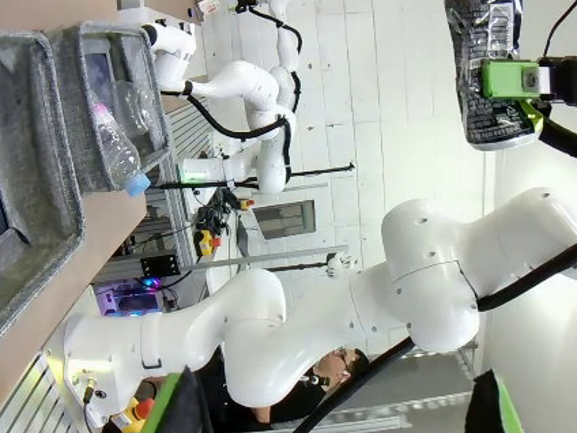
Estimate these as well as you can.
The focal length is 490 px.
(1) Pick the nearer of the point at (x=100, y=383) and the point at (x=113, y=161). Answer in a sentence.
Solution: The point at (x=113, y=161) is closer.
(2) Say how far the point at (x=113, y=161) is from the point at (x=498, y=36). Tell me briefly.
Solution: About 0.47 m, straight-line.
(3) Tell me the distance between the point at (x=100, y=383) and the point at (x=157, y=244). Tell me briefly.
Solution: About 1.39 m.
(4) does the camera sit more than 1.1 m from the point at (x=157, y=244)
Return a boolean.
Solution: True
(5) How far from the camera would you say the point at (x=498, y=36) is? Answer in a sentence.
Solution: The point at (x=498, y=36) sits about 0.26 m away.
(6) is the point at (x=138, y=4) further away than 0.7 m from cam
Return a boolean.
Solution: True
